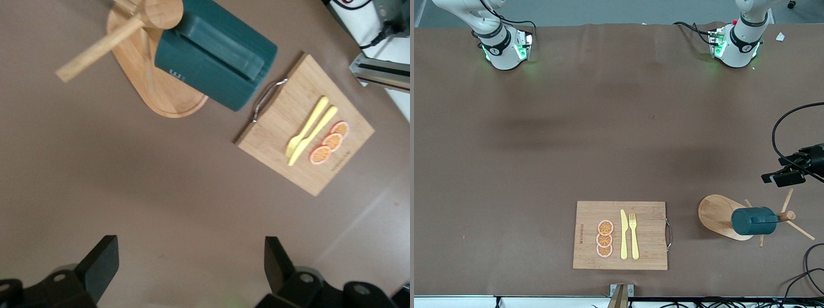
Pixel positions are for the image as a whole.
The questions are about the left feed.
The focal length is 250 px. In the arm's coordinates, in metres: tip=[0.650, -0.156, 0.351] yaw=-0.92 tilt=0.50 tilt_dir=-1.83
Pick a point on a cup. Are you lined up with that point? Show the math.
Cup: at (214, 54)
Going straight down, the gripper lands at: (140, 109)
Gap right in the image ~ 0.048 m
Gap up in the image ~ 0.112 m
Image right, in the arm's axes = (cos(yaw), sin(yaw)) = (cos(-0.92), sin(-0.92)) = (0.606, -0.796)
Image up, in the arm's axes = (-sin(yaw), cos(yaw)) = (0.796, 0.606)
Move = gap right * image right + gap up * image up = 0.048 * (0.606, -0.796) + 0.112 * (0.796, 0.606) = (0.118, 0.030) m
New position = tip + move = (0.650, -0.156) + (0.118, 0.030) = (0.768, -0.126) m
Length of the move = sqrt(0.118**2 + 0.030**2) = 0.122 m
Lined up (within 0.02 m)? 0.122 >= 0.02, so no
